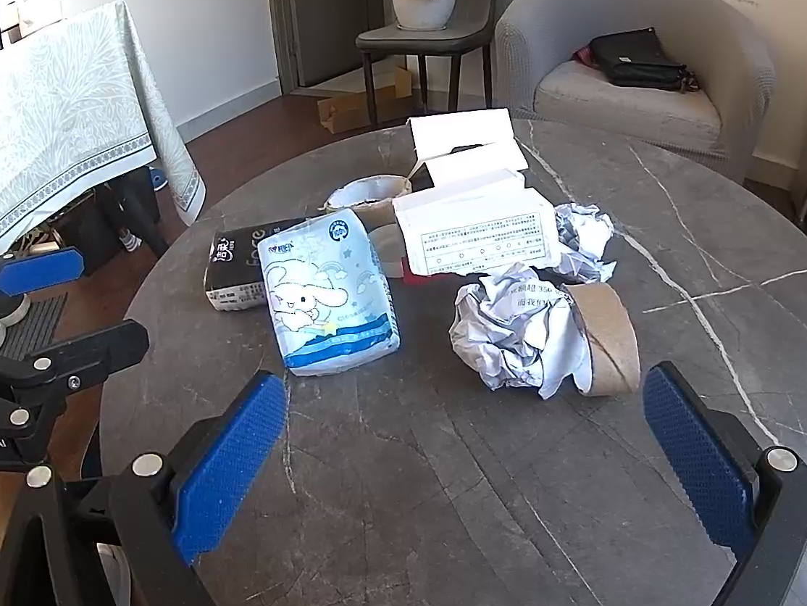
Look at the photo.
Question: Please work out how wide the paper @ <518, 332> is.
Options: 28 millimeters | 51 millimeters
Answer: 51 millimeters

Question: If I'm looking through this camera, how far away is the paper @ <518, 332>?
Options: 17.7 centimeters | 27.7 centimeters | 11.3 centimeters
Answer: 17.7 centimeters

